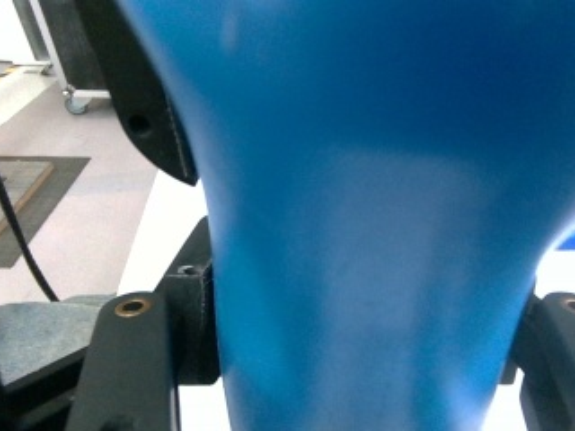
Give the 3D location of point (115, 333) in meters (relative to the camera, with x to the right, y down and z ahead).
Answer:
(-0.028, 0.020, 0.065)

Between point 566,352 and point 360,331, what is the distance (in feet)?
0.107

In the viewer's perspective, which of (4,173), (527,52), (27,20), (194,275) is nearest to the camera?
(527,52)

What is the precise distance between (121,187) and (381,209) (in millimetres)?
1485

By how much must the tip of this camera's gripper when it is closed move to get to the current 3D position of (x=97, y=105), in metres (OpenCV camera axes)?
(-0.934, -0.546, 1.799)

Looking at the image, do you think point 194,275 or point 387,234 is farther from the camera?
point 194,275

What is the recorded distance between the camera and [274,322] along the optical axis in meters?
0.061

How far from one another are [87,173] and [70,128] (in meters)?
0.405

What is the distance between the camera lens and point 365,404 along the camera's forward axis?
6.7 centimetres

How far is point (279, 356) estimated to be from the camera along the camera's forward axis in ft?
0.211

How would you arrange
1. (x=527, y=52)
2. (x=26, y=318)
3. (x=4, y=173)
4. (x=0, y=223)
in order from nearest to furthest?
1. (x=527, y=52)
2. (x=26, y=318)
3. (x=0, y=223)
4. (x=4, y=173)

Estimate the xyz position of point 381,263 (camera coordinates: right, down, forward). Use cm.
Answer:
(1.2, 0.6, 5.1)

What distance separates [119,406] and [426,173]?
4.8 cm

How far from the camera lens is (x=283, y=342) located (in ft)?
0.205

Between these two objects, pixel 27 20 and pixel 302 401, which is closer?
pixel 302 401

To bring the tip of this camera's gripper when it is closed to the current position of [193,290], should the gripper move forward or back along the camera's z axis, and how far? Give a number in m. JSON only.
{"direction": "back", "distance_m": 0.034}

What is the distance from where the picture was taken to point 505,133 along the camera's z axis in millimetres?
41

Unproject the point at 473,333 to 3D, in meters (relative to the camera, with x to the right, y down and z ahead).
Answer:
(0.029, 0.018, 0.060)

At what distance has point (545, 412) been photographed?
65 mm

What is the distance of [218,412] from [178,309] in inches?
6.19

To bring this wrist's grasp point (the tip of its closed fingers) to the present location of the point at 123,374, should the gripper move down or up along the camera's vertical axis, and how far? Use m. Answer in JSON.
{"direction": "down", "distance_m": 0.016}

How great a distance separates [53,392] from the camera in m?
0.065

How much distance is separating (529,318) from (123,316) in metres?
0.075

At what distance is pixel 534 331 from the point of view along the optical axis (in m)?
0.070

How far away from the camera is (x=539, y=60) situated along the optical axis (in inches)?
1.46

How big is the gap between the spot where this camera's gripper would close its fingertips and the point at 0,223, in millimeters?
1420

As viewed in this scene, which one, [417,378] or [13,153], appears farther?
[13,153]
